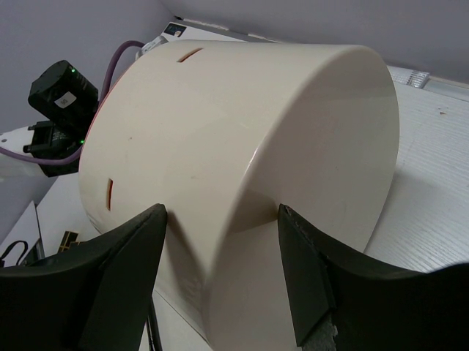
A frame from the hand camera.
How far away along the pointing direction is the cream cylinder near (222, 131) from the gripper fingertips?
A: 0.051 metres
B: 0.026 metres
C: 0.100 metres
B
